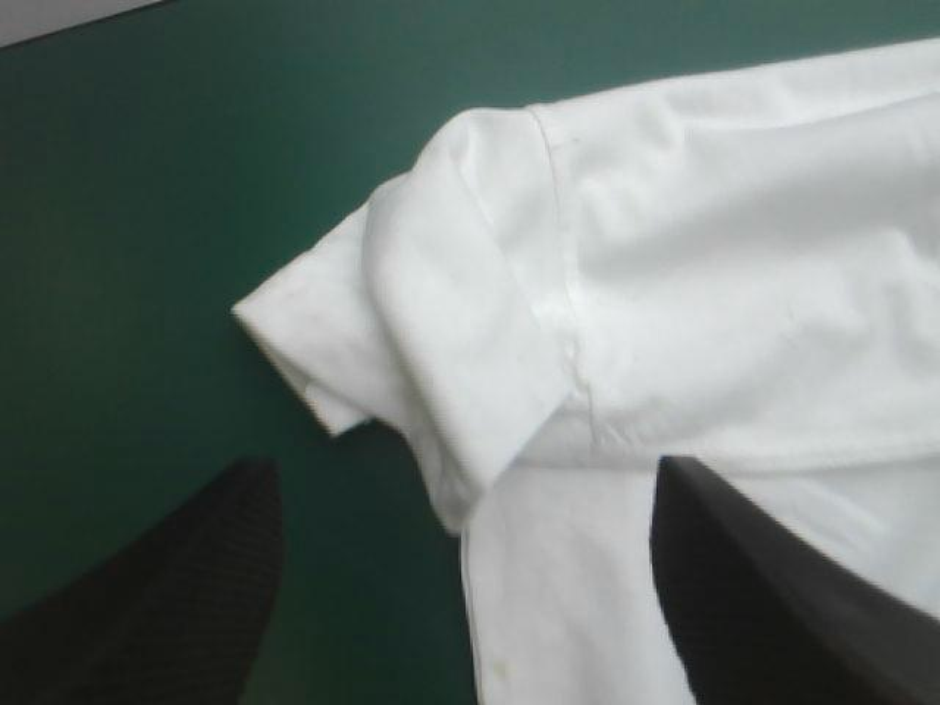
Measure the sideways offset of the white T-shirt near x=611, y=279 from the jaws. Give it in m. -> Right: 0.051 m
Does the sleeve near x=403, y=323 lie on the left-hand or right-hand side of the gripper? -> Left
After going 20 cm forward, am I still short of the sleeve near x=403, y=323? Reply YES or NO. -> NO
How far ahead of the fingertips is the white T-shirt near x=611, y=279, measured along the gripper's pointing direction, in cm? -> 13.9 cm
